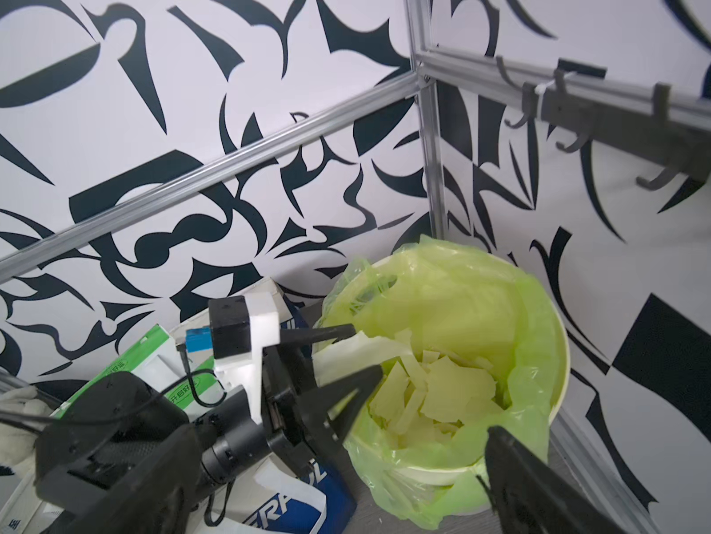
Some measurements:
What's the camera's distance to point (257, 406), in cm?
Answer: 23.2 cm
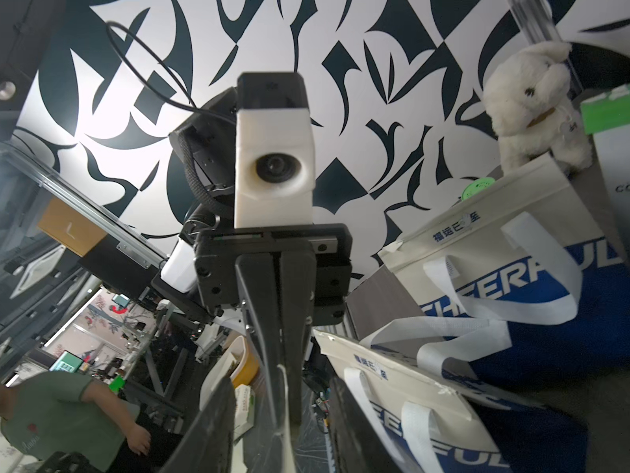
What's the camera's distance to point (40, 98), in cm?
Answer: 55.2 cm
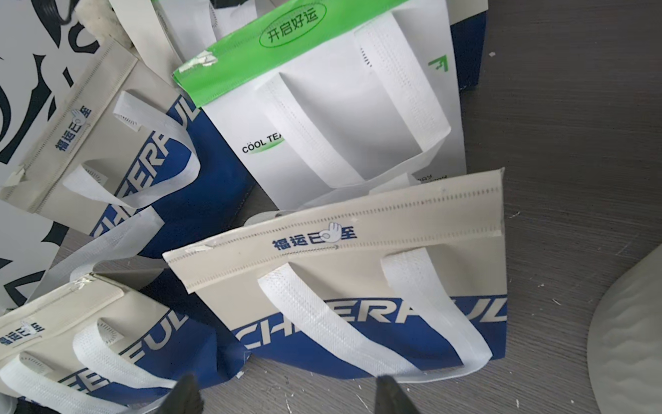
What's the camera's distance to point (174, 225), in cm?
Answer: 41.3 cm
